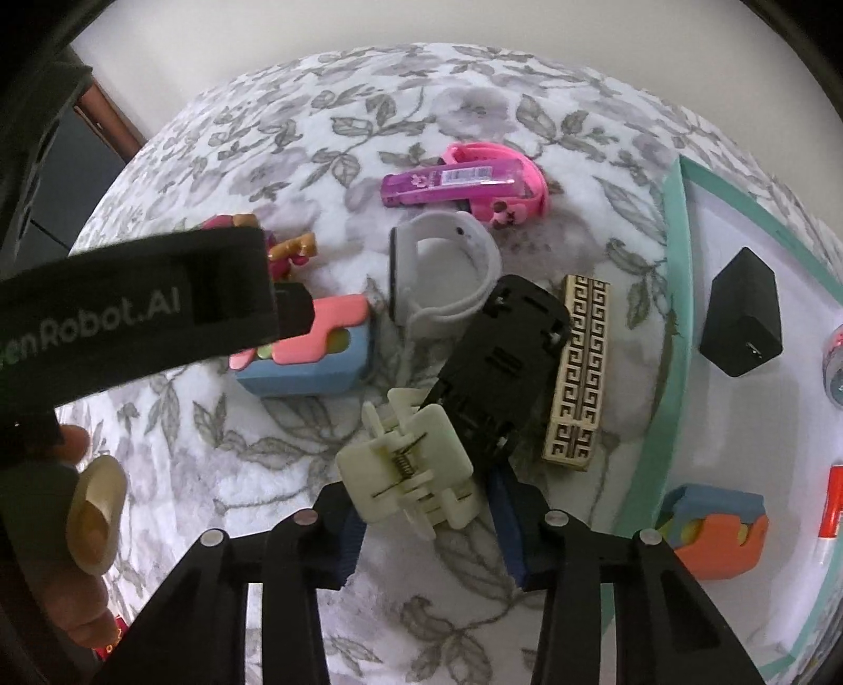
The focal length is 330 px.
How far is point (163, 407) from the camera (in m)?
0.154
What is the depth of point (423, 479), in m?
0.088
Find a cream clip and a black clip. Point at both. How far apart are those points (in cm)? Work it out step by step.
Cream clip: at (411, 475), depth ≈ 8.8 cm
Black clip: at (501, 343), depth ≈ 10.7 cm
Gap in the image plane ≈ 4.8 cm
Depth gap = 10.7 − 8.8 = 1.9 cm
Distance = √(gap in the image plane² + depth gap²) = √(4.8² + 1.9²) = 5.2 cm
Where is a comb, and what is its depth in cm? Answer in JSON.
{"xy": [577, 369], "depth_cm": 11.3}
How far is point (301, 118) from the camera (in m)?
0.218
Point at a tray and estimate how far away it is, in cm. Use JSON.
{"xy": [680, 316], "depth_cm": 10.5}
